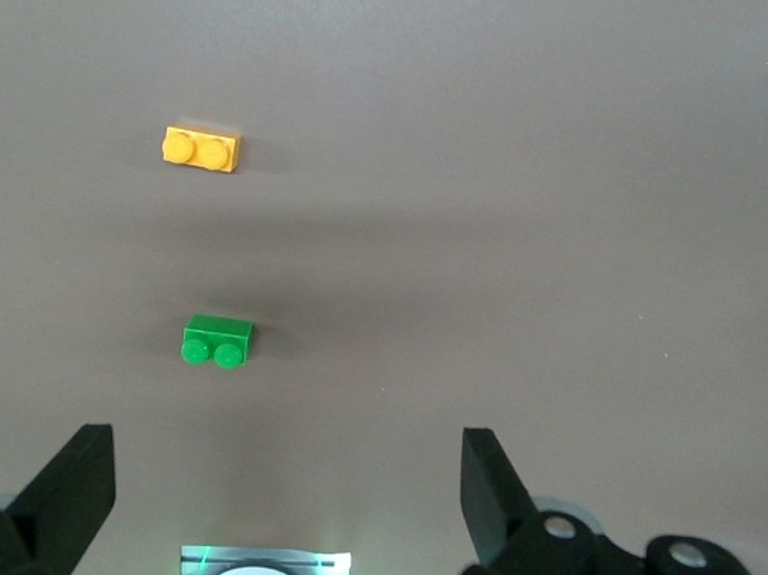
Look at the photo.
[request] Which direction in the picture, right or left, would the yellow block at [190, 146] travel if it were pushed directly toward the gripper? Answer in JSON.
[reply] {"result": "right"}
[request] In a left-right mirrored copy of this photo, which side shows the green two-stud brick at [213, 339], left or right? Answer in JSON.
[reply] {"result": "right"}
